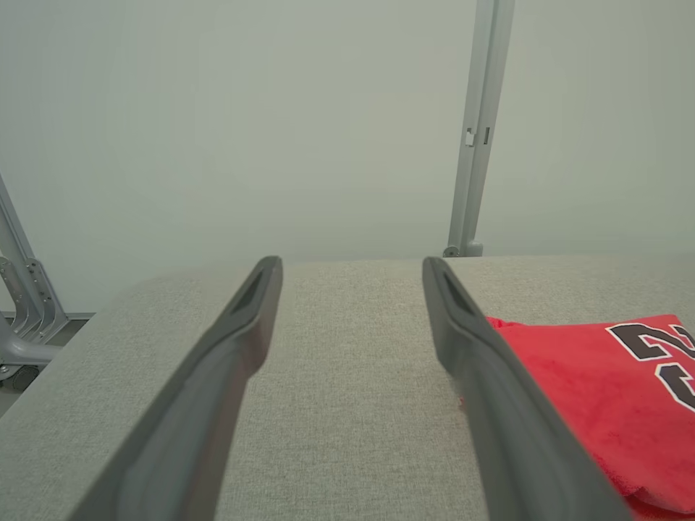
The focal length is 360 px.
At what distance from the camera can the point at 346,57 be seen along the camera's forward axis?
636 mm

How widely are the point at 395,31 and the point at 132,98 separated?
0.513 metres

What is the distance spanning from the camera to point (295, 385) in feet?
1.013

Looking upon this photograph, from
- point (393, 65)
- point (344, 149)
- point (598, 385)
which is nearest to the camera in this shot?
point (598, 385)

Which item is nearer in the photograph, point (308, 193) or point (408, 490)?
point (408, 490)

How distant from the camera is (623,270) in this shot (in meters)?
0.477

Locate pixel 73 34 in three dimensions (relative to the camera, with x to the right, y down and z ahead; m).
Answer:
(-0.497, -0.411, 0.594)

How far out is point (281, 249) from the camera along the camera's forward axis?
81.4cm

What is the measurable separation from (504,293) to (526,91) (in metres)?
0.487

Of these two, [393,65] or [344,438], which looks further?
[393,65]

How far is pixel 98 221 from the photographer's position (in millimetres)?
771

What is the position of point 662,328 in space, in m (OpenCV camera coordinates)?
(0.276, 0.059, 0.305)

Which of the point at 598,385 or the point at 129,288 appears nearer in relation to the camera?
the point at 598,385

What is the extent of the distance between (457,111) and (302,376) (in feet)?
1.988

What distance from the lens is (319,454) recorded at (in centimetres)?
25.8

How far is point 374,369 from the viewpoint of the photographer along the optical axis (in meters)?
0.321

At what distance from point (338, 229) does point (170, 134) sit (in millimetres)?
398

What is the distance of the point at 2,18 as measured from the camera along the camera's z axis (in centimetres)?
57.3

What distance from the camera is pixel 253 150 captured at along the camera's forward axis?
710mm

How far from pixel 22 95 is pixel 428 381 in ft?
2.909

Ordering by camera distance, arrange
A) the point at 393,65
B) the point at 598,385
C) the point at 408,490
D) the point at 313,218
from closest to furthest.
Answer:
the point at 408,490 < the point at 598,385 < the point at 393,65 < the point at 313,218

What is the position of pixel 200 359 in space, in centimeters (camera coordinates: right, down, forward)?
(-2.9, 2.0, 7.1)

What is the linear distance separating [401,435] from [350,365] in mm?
78
